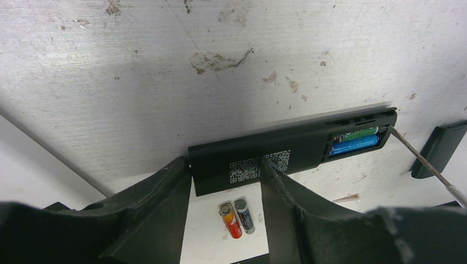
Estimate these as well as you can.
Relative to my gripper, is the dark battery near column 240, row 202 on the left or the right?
right
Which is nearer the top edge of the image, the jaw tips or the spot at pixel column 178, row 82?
the spot at pixel column 178, row 82
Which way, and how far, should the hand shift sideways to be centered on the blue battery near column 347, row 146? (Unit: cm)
right 8.8 cm
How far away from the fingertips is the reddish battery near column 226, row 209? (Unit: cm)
5.6 cm
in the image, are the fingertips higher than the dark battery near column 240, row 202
yes
